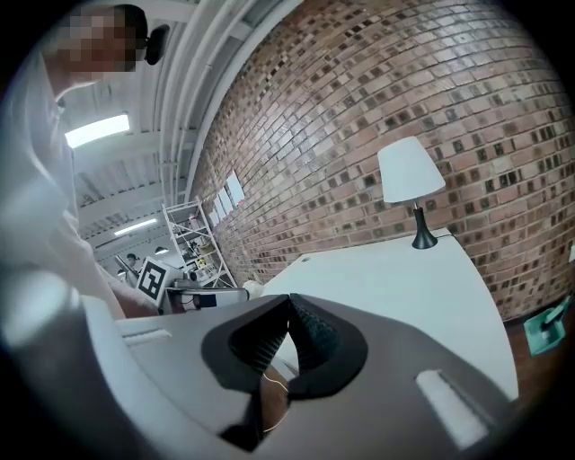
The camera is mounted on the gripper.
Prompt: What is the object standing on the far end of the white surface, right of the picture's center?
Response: A lamp with a white shade

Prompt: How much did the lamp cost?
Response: The photo doesn't show the lamp's price, so I can't tell.

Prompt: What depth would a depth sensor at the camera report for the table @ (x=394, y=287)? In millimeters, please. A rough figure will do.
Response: 290 millimeters

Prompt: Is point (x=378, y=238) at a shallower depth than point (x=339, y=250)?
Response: Yes

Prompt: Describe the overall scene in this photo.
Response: A wide-angle view from a gripper shows an indoor room with a brick wall, a white tabletop and a lamp. A person in white stands on the left, with shelving and ceiling lights in the background. Dark gripper jaws are visible at the bottom.

